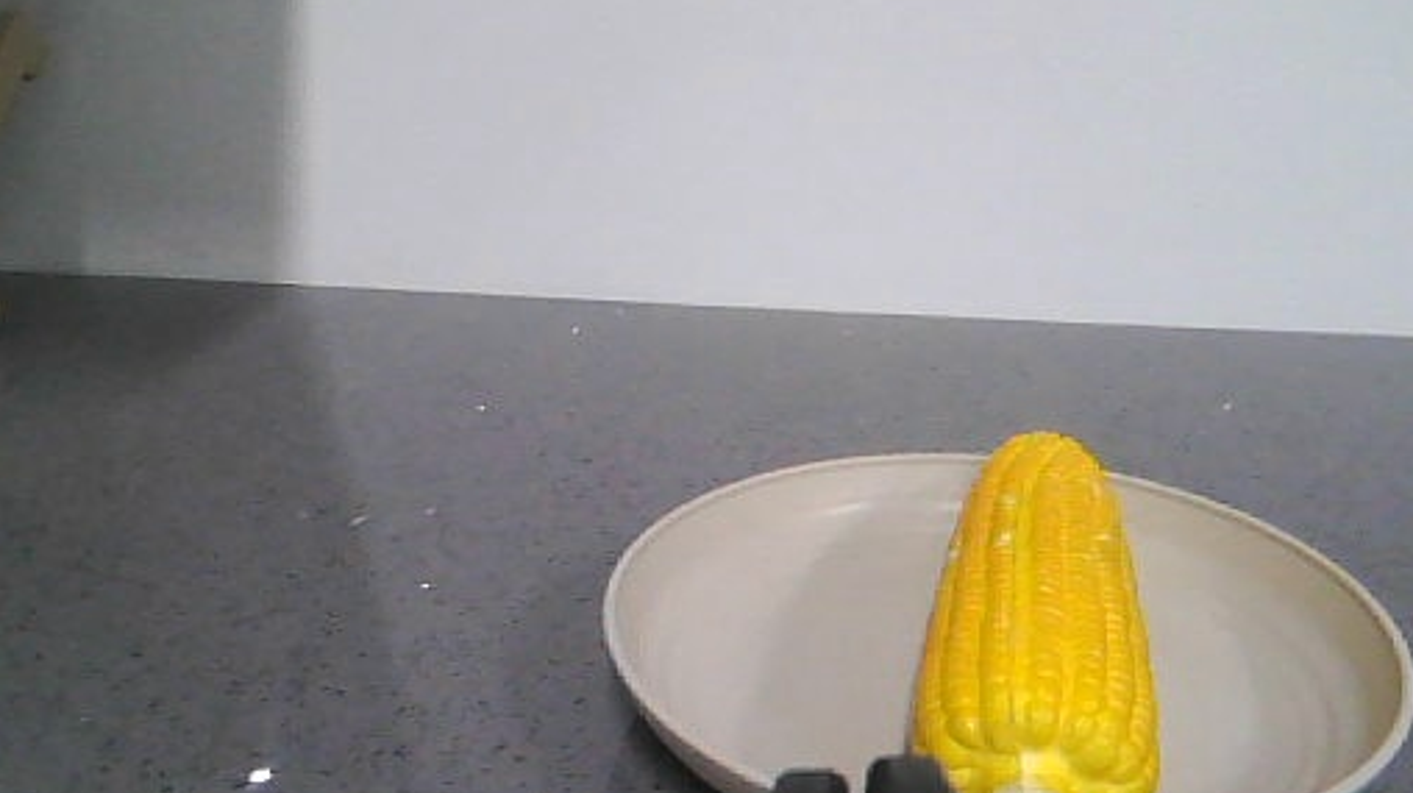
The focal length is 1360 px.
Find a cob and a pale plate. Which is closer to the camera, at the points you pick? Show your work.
Cob: pixel (1033, 705), depth ≈ 26.3 cm
Pale plate: pixel (766, 607), depth ≈ 36.7 cm
Depths: 26.3 < 36.7
Answer: cob
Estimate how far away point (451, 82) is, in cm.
61.4
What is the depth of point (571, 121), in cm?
62.0
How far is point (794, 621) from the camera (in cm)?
36.0
